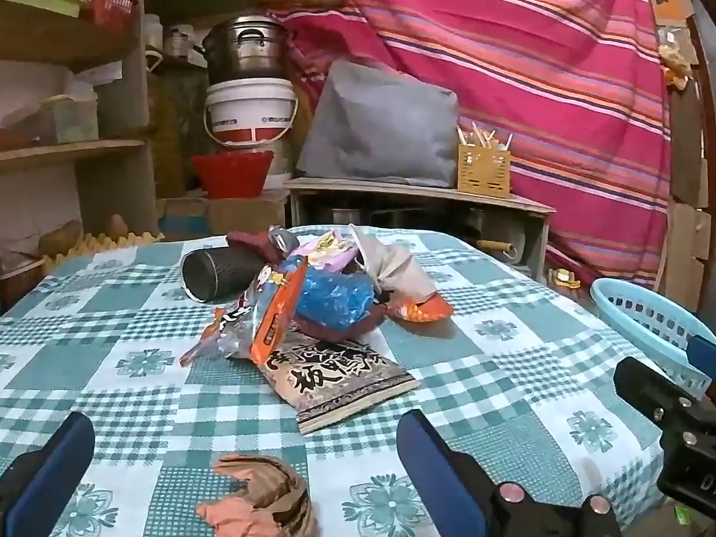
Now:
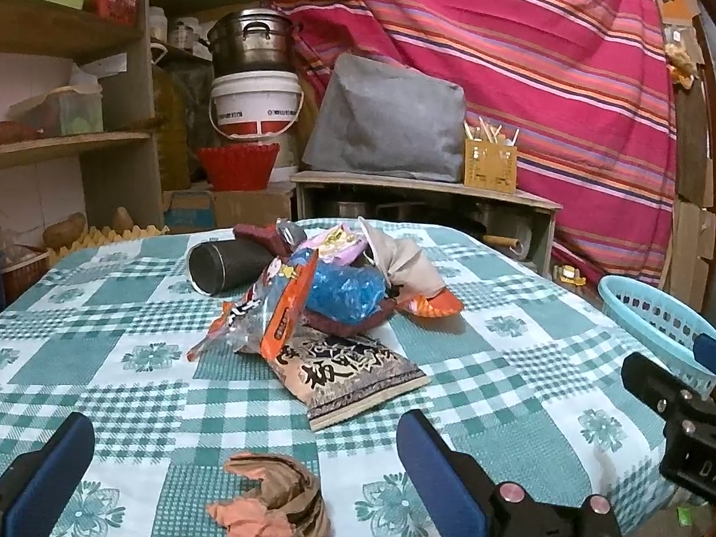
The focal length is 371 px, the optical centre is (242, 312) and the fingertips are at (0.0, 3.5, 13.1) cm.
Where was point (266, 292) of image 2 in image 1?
[256, 298]
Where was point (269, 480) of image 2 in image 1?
[255, 480]
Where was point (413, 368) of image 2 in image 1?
[401, 372]
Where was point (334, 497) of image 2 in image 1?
[321, 497]
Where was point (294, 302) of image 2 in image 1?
[283, 308]
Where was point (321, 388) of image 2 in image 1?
[309, 392]
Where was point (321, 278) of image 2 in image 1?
[311, 285]
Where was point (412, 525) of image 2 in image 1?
[398, 526]
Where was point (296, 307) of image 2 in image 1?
[285, 314]
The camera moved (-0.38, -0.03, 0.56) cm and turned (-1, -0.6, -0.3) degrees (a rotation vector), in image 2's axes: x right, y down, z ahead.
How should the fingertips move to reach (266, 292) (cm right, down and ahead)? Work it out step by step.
Same point in image 1: (256, 298)
Lens distortion: small
Without the rotation = (256, 298) rotated by (1, 0.6, 0.3) degrees = (260, 292)
Disparity in x = 260 - 266 = -6 px, too small to triangulate
Depth by eye ≈ 24.2 cm
Right of the camera = (x - centre x) * depth / focal length = (266 - 242) * 24.2 / 371 = 1.6 cm
Down from the camera = (y - centre y) * depth / focal length = (292 - 312) * 24.2 / 371 = -1.3 cm
From the fingertips = (right, down, depth) - fingertips = (1.6, -1.3, 24.2) - (0.0, 3.5, 13.1) = (1.6, -4.8, 11.1) cm
Would the fingertips close on that exact spot? no
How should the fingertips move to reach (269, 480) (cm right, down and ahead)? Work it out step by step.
Same point in image 1: (255, 480)
Lens distortion: small
Without the rotation = (255, 480) rotated by (1, 0.6, 0.3) degrees = (258, 472)
Disparity in x = 258 - 269 = -11 px
Pixels from centre = 258 - 242 = 16 px
Depth = (focal length * move right - pixels from centre * move ahead) / disparity = (371 * (-0.38) - 16 * 0.56) / (-11) = (-140.98 - 8.96) / (-11) = -149.94 / (-11) = 13.6 cm
Right of the camera ≈ 1.0 cm
Down from the camera ≈ 6.7 cm
From the fingertips = (right, down, depth) - fingertips = (1.0, 6.7, 13.6) - (0.0, 3.5, 13.1) = (1.0, 3.2, 0.5) cm
Would the fingertips close on that exact spot? no
